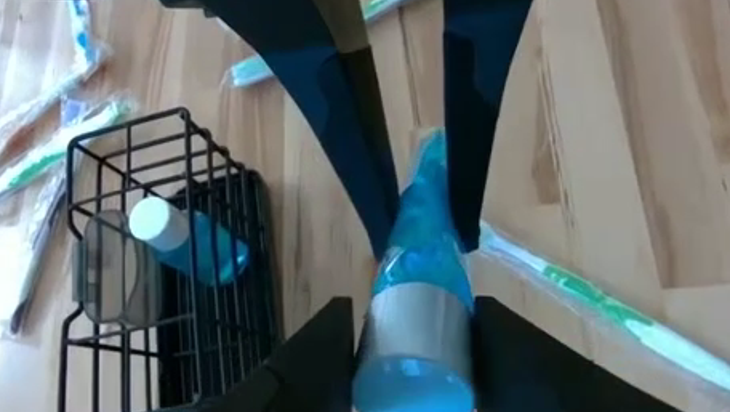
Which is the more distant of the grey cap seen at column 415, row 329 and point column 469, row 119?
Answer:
Point column 469, row 119 is farther.
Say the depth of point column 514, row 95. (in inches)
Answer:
13.6 inches, roughly.
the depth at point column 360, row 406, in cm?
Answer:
Approximately 8.9 centimetres.
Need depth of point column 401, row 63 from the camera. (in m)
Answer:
I'd say 0.373 metres.
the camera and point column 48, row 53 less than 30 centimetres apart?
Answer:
no
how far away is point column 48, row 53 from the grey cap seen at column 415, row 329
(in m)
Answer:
Close to 0.494 metres.
